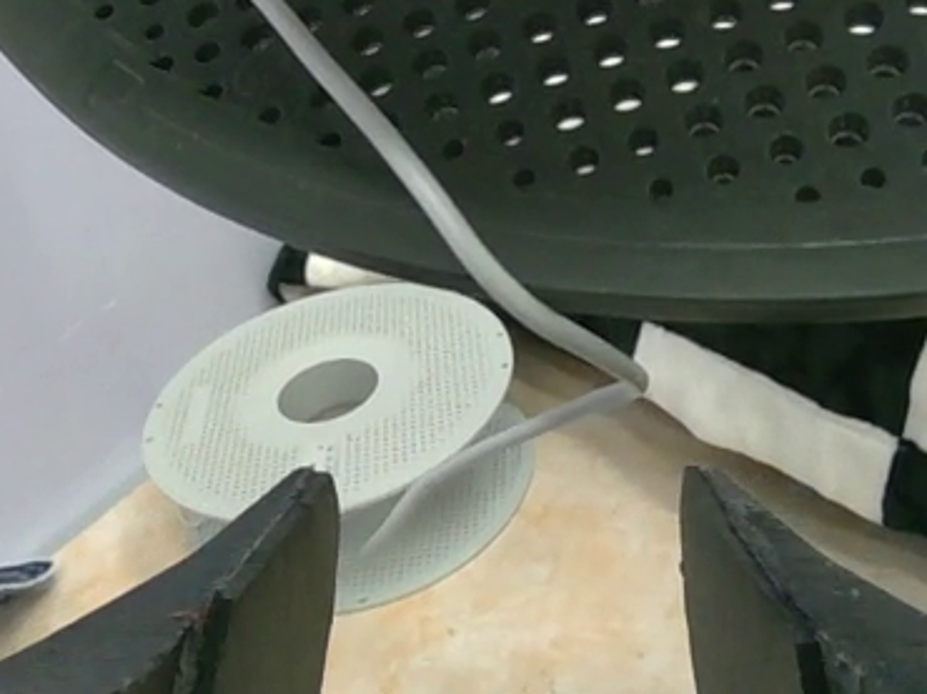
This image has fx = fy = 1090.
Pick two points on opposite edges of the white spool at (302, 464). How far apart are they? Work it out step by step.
Physical size ≈ 16.3 cm
Edge pixels: (181, 505), (502, 398)
Size in pixels = √((502 - 181)² + (505 - 398)²) = 338 px
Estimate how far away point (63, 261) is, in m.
0.63
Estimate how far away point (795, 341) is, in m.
0.47
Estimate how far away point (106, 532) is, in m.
0.62
